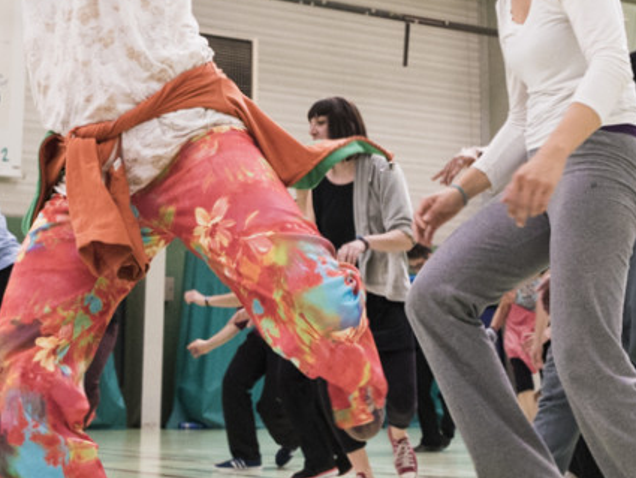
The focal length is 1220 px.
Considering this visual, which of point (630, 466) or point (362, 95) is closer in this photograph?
point (630, 466)

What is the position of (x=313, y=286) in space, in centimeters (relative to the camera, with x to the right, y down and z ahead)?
(-1, 7, 174)

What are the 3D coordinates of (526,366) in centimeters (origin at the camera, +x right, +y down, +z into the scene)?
(135, 82, 792)

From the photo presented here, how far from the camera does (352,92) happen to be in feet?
46.0

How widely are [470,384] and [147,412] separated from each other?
9641mm

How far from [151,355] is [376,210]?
7.43 meters

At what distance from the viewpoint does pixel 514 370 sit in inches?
313

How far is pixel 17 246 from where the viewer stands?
4.64m

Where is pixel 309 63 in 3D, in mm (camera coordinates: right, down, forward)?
(-100, -1978, 13685)

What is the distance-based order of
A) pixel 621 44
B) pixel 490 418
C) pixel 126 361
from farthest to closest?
pixel 126 361
pixel 490 418
pixel 621 44

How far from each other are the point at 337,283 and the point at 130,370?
10917 millimetres

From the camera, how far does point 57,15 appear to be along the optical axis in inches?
76.4

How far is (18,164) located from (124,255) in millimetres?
10517

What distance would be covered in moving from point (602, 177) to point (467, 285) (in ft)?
1.45

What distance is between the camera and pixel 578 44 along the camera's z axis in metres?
2.58

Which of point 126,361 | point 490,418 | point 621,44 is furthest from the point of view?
point 126,361

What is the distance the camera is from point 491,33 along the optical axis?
15.0 meters

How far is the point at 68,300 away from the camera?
6.08 ft

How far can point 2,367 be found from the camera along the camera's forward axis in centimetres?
180

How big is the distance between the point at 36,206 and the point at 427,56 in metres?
12.8

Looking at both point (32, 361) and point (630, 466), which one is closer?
point (32, 361)

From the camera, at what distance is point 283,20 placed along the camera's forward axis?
44.6 ft

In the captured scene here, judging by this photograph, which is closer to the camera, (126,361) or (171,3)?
(171,3)
